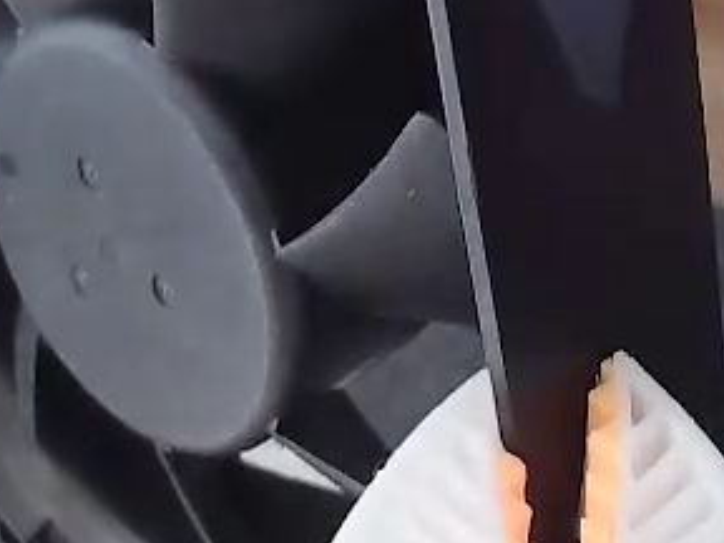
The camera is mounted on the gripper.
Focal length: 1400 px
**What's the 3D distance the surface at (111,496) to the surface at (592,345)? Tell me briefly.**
Roughly 95 millimetres in a straight line.

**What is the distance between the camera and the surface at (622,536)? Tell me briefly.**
122 millimetres, roughly.

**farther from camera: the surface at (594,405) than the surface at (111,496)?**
nope

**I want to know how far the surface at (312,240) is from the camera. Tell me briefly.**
Around 144 millimetres.

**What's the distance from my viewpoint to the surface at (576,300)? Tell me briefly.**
The surface at (576,300) sits about 134 millimetres away.

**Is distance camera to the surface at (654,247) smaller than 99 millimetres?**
nope

